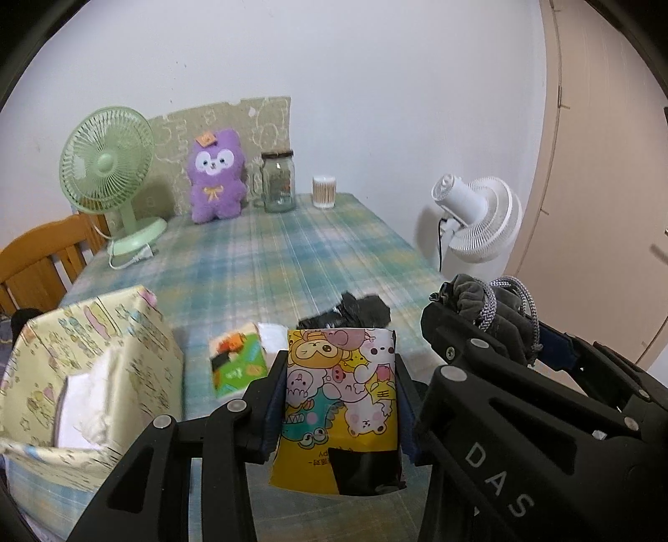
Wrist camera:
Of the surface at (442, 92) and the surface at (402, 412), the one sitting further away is the surface at (442, 92).
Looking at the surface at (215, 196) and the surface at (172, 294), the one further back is the surface at (215, 196).
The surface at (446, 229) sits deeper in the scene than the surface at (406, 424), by 0.610m.
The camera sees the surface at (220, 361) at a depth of 0.209m.
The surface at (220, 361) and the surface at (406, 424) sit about 0.186m from each other.
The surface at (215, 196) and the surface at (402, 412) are 0.558m apart.
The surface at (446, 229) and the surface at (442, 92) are 0.450m apart.
